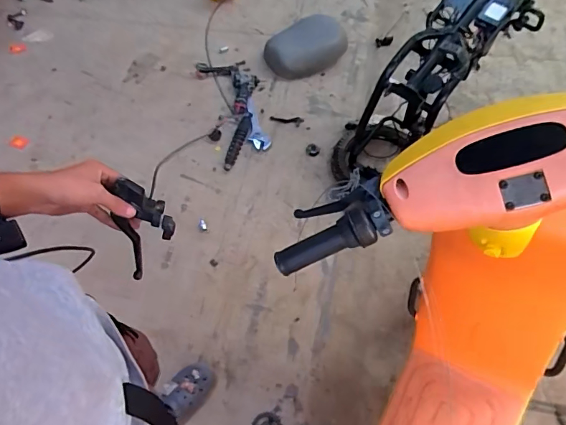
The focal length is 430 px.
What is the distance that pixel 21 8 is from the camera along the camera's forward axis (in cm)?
195.9

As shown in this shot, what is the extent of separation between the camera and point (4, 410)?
0.281 m

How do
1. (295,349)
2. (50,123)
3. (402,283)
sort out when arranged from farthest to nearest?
1. (50,123)
2. (402,283)
3. (295,349)

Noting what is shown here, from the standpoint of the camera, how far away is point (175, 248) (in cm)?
147.8

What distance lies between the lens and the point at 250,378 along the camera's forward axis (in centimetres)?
129.9

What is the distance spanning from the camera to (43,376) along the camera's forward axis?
339mm

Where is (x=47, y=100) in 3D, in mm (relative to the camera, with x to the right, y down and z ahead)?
(-944, -447, 1736)

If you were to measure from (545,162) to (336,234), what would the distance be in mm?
255

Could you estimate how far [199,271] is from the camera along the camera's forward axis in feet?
4.777

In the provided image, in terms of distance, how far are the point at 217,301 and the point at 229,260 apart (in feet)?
0.465

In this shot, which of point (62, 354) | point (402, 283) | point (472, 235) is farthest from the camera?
point (402, 283)

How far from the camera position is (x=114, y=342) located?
51.4 centimetres

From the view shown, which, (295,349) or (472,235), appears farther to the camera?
(295,349)

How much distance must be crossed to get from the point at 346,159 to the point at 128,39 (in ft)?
3.646

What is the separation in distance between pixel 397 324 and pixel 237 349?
511mm

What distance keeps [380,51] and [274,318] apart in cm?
126.9

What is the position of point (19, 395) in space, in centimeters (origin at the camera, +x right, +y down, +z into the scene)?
(-18.3, 12.7, 30.1)

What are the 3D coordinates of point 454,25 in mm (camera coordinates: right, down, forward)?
(520, -567, 1312)

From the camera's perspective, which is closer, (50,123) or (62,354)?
(62,354)

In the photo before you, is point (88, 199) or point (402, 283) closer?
point (88, 199)

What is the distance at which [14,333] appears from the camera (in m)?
0.326

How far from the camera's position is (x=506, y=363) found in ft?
3.319

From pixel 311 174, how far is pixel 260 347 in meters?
0.646
